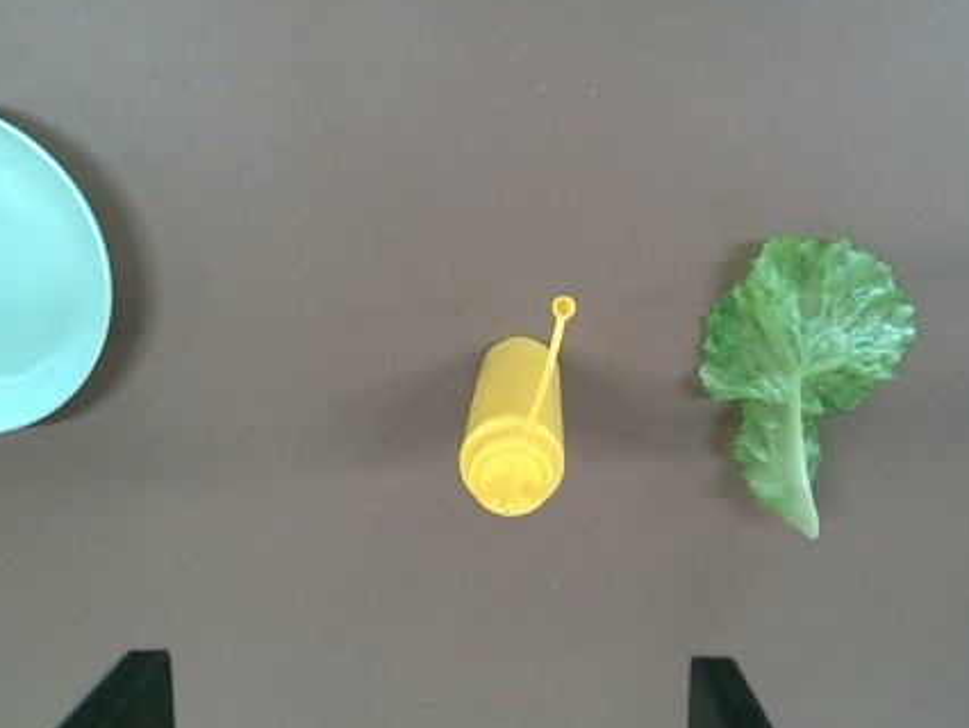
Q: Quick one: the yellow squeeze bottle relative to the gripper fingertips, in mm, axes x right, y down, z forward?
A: (19, -14, 224)
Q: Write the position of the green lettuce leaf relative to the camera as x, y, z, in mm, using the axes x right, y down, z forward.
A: (183, -16, 502)
